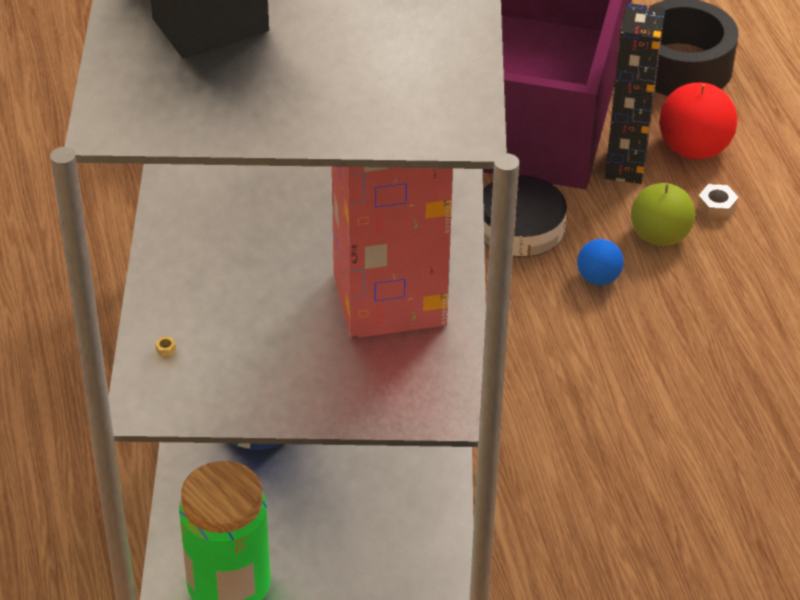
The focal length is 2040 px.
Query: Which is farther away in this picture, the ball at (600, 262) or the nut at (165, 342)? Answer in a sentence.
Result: The ball is the more distant one.
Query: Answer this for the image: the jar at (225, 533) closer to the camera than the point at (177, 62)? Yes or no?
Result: no
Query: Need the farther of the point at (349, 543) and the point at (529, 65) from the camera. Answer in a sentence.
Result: My answer is the point at (529, 65).
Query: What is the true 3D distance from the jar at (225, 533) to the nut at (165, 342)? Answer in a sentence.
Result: They're about 0.17 meters apart.
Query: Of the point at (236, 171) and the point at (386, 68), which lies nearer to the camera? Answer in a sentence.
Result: The point at (386, 68) is nearer.
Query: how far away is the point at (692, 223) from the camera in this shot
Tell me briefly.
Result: Roughly 1.92 meters from the viewpoint.
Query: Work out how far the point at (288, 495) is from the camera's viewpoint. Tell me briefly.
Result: 1.71 meters or so.
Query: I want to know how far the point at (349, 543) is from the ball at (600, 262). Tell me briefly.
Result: Around 0.38 meters.
